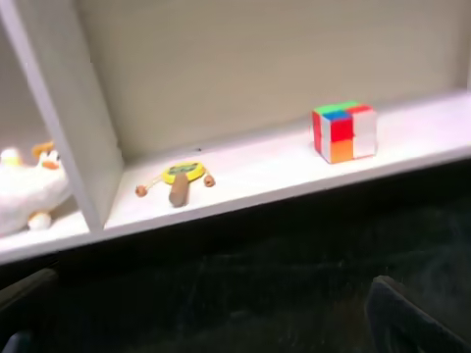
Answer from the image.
Compared with the jaws, the small yellow rattle drum is off to the left.
Relative to the jaws, the side-to-side position of the white plush duck is 20.2 centimeters to the left.
The camera sees the small yellow rattle drum at a depth of 35.7 centimeters.
The white plush duck lies ahead of the gripper tips, along the gripper axis, by 19.0 centimeters.
The TCP must translate sideways to align with the multicoloured puzzle cube, by 13.3 centimeters to the right.
The z-distance from the camera to the multicoloured puzzle cube is 33.7 centimeters.
